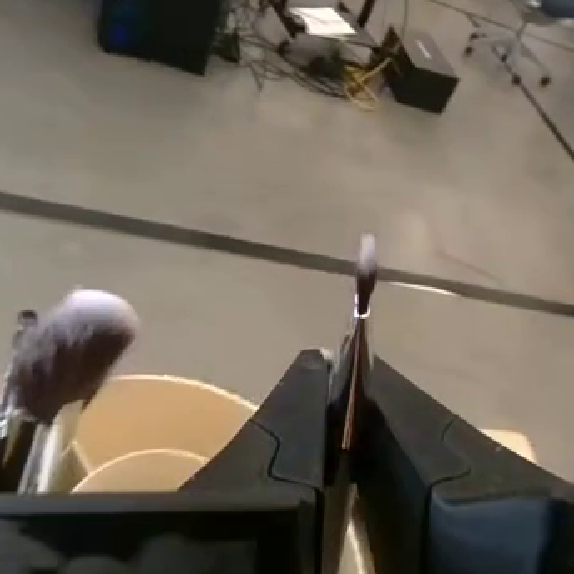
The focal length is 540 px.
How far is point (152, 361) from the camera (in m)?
1.324
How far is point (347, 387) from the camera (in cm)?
9.6
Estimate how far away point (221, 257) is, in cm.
164.1
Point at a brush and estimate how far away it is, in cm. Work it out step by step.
Location: (72, 347)
Edge pixels: (12, 363), (86, 403)
Size in pixels = √((86 - 12)² + (403 - 363)²) = 84 px
Real size ≈ 2.7 cm
Distance from the camera = focal length × real size / size in pixels = 540 × 2.7 / 84 = 17.4 cm
